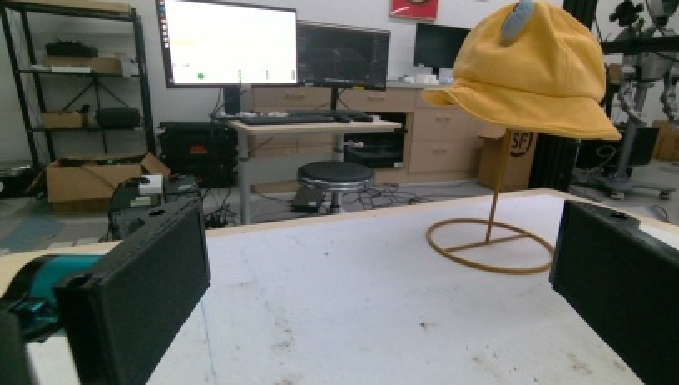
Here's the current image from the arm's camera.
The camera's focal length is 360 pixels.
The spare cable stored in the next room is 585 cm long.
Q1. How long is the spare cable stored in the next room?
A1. The spare cable is 585 cm long.

Q2. So how far is pixel (560, 370) from pixel (322, 227) in centimeters?
A2. 31.6 cm

Q3. Depth order question: does the hat at (525, 69) come after pixel (560, 370) going away from the camera?
A3. Yes

Q4. How far away from the viewer does pixel (322, 227) sit in centimeters?
A4. 50.3 cm

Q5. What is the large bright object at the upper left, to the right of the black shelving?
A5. A computer monitor

Q6. Pixel (673, 75) is how far from the hat at (525, 69) in centimeters?
A6. 368.1 cm

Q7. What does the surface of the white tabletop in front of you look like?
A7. It is mostly plain white with scattered dark smudges and specks.

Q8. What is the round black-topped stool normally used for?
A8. It is normally used for sitting on.

